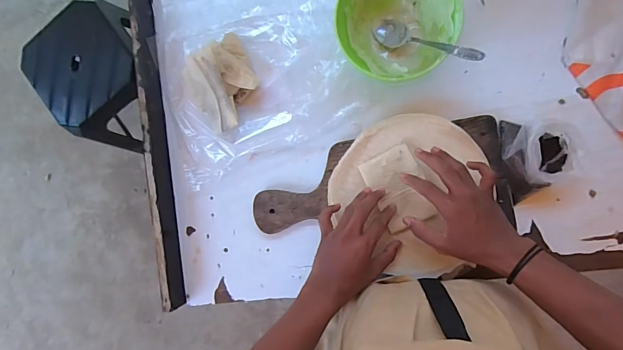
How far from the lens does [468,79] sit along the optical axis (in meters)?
0.530

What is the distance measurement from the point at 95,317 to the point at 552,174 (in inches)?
59.77

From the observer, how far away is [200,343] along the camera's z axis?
142.2cm

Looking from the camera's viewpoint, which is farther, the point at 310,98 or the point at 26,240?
the point at 26,240

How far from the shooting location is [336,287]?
456 mm

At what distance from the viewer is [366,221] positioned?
48.6cm

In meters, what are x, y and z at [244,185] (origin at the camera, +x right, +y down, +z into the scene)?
(-0.101, 0.015, 0.585)

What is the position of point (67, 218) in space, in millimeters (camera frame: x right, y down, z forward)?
(-912, 161, 1451)

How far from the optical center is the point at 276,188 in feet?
1.902

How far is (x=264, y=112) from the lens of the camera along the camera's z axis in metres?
0.576

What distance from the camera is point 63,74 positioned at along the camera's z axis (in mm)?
952

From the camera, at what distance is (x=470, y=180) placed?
0.460 m

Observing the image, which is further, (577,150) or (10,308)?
(10,308)

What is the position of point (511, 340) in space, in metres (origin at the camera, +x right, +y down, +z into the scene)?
(0.188, 0.156, 0.365)

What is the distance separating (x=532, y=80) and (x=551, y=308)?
11.56 inches

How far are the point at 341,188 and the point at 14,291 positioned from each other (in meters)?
1.564

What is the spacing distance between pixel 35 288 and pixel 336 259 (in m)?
1.531

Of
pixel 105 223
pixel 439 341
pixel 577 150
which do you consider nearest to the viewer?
pixel 439 341

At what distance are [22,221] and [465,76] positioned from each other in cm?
165.0

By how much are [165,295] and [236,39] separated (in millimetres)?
390

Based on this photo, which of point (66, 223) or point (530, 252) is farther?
point (66, 223)

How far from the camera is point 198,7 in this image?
0.586m

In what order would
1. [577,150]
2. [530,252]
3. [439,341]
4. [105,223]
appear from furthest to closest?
1. [105,223]
2. [577,150]
3. [530,252]
4. [439,341]
